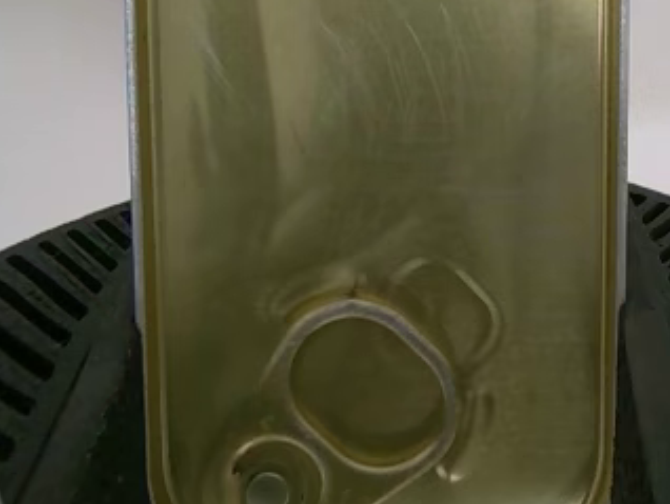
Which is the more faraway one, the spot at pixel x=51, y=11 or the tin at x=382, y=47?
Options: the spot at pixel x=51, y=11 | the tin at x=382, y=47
the spot at pixel x=51, y=11

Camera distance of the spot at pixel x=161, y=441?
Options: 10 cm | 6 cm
10 cm

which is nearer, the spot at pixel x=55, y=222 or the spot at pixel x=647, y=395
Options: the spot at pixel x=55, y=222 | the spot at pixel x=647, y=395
the spot at pixel x=647, y=395

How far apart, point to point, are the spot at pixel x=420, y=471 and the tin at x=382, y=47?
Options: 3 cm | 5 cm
5 cm

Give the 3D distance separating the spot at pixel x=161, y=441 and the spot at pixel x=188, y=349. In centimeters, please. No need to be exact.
1 cm.

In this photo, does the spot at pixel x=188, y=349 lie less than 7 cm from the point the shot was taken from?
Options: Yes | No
No

